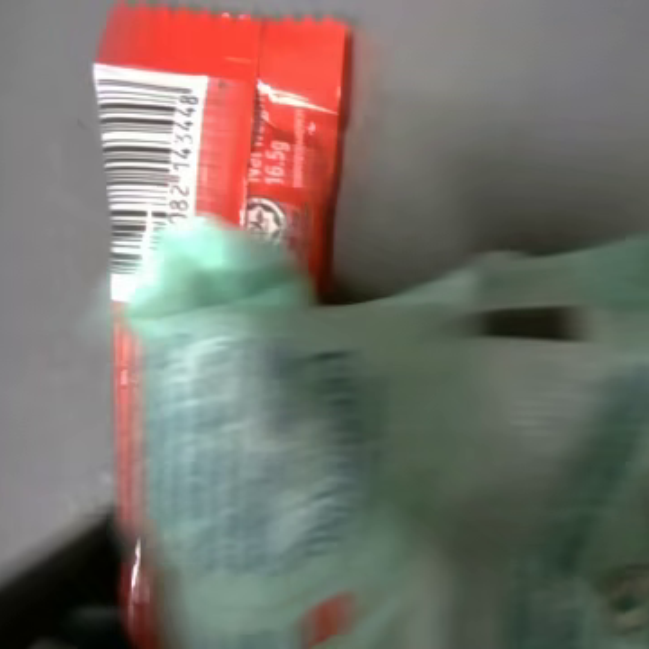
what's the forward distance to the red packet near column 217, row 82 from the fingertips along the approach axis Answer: 0.037 meters
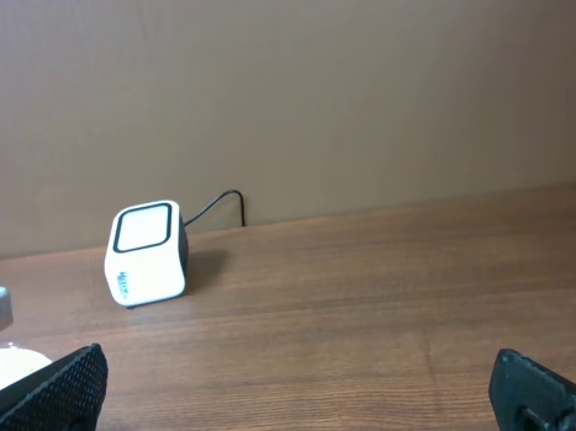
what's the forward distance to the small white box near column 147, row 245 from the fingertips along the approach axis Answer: 0.357 meters
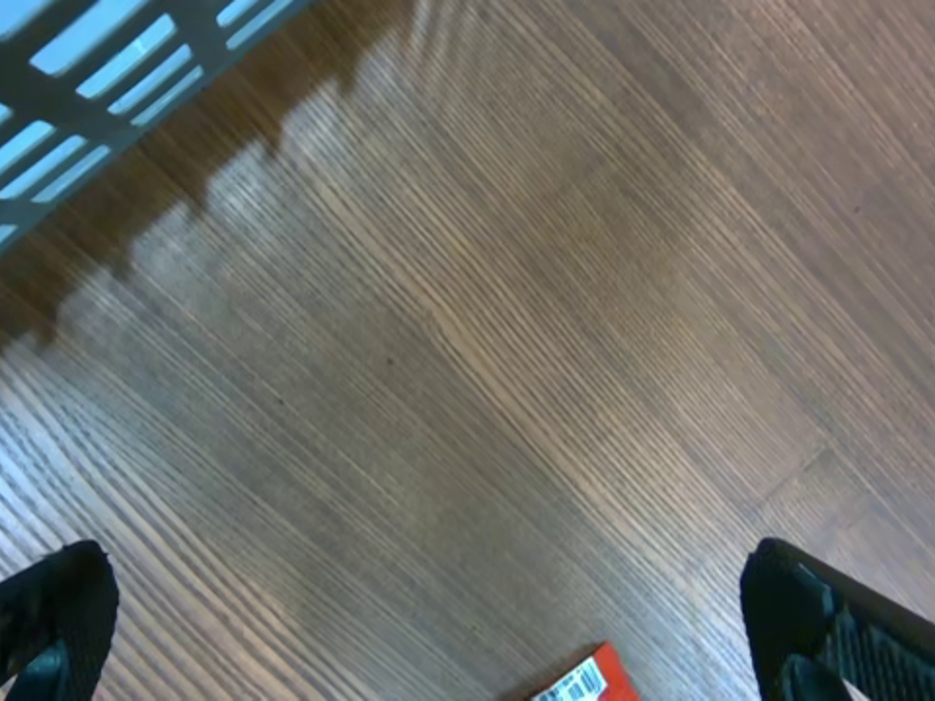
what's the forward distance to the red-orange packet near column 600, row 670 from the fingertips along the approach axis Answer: 0.115 meters
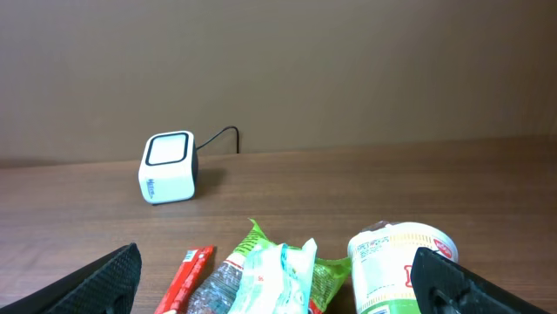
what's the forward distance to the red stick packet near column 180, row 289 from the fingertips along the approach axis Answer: 0.131 meters
